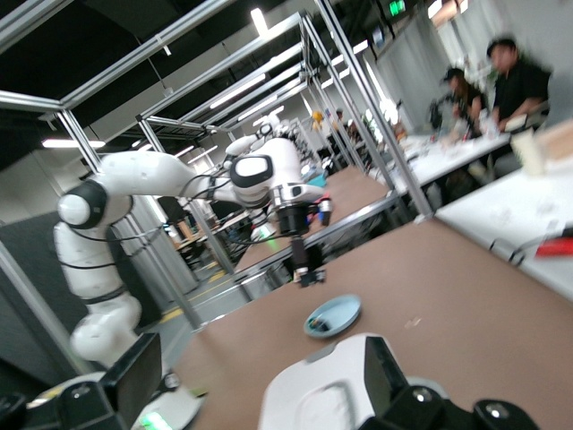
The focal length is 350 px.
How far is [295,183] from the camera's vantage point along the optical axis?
32.23 inches

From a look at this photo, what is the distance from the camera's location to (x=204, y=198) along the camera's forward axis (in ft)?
2.847

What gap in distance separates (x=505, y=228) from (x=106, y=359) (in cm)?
114.2

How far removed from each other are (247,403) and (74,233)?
599 millimetres

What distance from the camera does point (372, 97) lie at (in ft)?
4.534

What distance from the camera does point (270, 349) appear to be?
109.6 cm

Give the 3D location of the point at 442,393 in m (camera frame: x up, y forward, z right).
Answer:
(-0.317, 0.615, 0.276)

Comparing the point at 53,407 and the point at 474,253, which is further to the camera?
the point at 474,253

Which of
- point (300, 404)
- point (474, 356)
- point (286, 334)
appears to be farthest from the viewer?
point (286, 334)

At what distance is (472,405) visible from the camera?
569 mm

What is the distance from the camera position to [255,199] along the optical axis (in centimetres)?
83.3

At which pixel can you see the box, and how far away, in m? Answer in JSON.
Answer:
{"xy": [327, 394], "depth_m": 0.488}

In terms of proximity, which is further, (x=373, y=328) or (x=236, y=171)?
(x=373, y=328)

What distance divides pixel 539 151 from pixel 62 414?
1546mm

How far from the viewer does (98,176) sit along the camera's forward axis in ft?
2.668

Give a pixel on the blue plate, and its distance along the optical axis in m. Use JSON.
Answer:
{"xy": [338, 312], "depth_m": 1.084}

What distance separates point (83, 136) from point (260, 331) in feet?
3.741

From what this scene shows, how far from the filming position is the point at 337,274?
4.551 feet

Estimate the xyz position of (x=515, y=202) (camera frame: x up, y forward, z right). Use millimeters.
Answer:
(49, 1177, 776)
